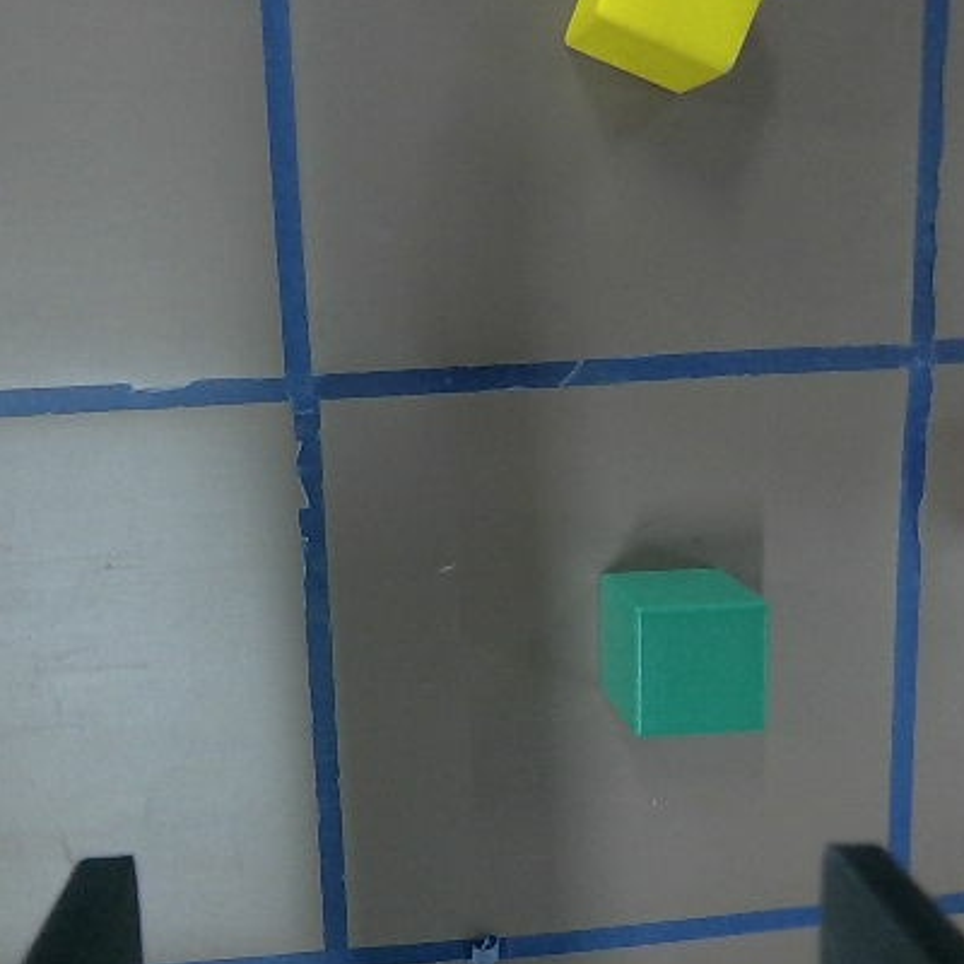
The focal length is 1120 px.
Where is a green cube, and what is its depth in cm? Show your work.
Position in the image: (685, 632)
Edge pixels: (602, 655), (766, 649)
Size in pixels = √((766 - 602)² + (655 - 649)²) = 164 px
True size ≈ 6.2 cm
Depth = focal length · true size / size in pixels = 1120 · 6.2 / 164 = 42.3 cm
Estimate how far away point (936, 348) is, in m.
0.438
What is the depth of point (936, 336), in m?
0.437
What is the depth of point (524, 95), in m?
0.409
